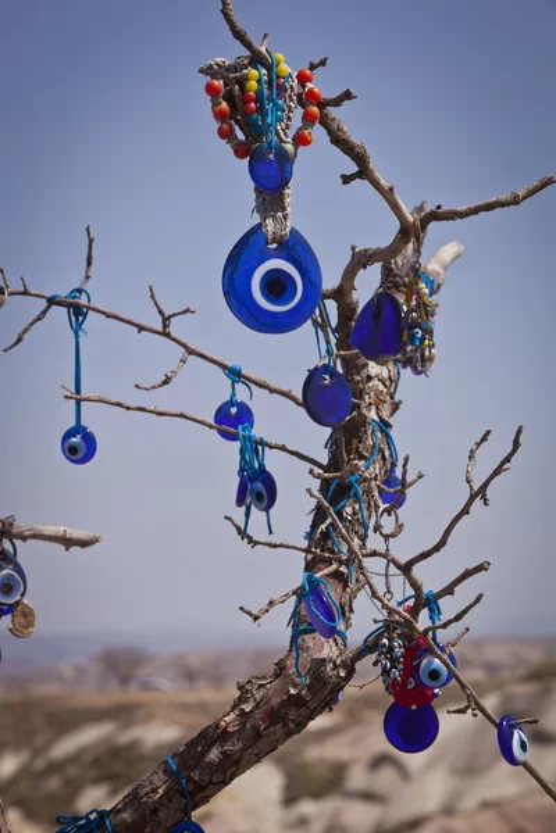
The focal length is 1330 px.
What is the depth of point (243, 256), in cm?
126.5
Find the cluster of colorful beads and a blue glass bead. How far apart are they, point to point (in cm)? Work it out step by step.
Cluster of colorful beads: at (419, 328), depth ≈ 138.7 cm
Blue glass bead: at (271, 282), depth ≈ 127.4 cm
Gap across the image ≈ 15.7 cm
Depth gap = 138.7 − 127.4 = 11.3 cm
Distance = √(gap across the image² + depth gap²) = √(15.7² + 11.3²) = 19.3 cm
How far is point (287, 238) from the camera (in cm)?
127.0
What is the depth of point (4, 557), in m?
1.640
